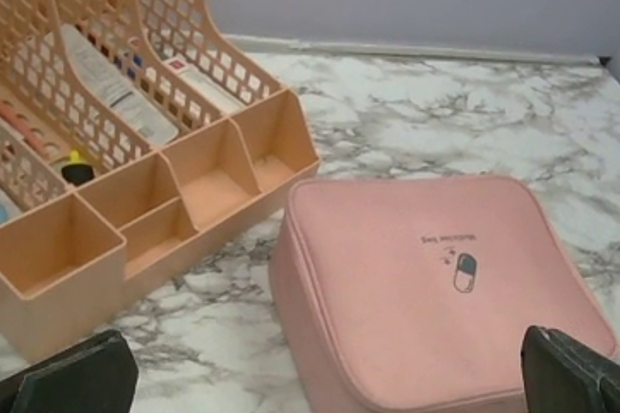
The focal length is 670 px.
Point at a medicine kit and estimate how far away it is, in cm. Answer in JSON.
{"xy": [439, 302], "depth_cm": 51.9}
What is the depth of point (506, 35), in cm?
100.3
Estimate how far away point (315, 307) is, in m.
0.50
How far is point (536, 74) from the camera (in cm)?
100.1
